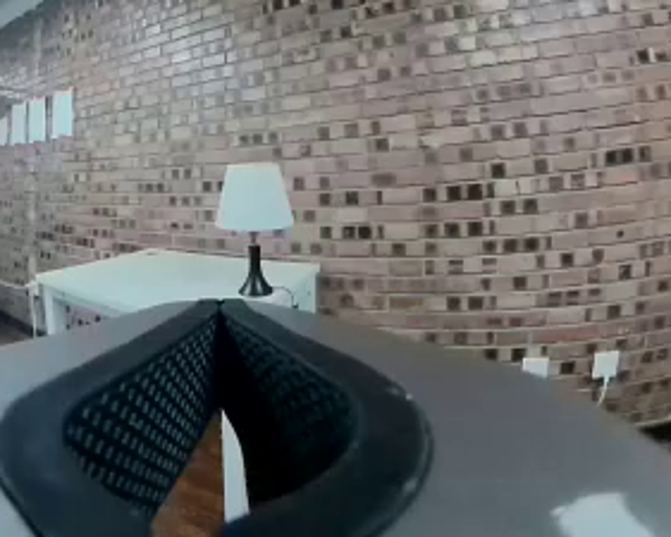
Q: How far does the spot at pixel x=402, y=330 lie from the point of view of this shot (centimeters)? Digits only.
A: 137.6
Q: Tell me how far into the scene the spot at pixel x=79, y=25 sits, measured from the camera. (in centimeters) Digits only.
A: 136.9
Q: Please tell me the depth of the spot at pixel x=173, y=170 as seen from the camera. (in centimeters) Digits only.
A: 143.9
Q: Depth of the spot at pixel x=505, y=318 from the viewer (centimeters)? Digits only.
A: 128.6
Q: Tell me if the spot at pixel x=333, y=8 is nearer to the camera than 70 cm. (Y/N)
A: N
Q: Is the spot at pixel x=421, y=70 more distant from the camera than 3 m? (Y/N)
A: N
